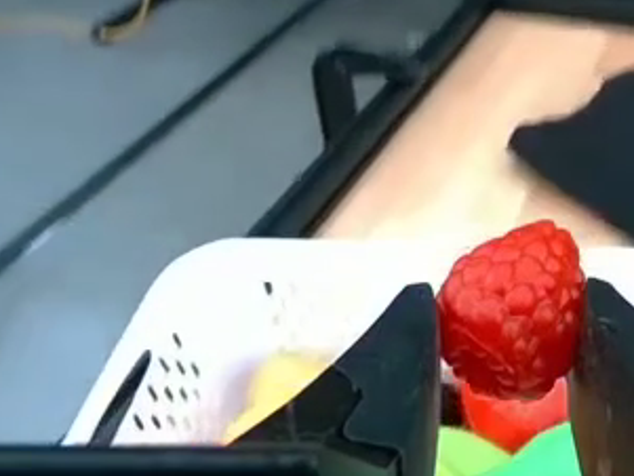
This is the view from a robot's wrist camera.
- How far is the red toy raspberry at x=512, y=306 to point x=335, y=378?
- 3.0 cm
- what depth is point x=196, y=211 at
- 171.1 cm
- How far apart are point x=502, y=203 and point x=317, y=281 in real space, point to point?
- 15.7 cm
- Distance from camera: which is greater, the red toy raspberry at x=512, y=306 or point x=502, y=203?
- point x=502, y=203
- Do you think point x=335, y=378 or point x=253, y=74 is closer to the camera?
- point x=335, y=378
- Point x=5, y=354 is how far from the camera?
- 147.9 cm
